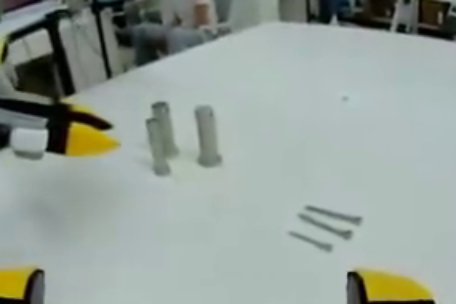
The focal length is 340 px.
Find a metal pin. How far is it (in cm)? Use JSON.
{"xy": [205, 114], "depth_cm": 34.9}
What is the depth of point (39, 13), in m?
0.688
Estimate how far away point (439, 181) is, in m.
0.270
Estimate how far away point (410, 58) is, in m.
0.639
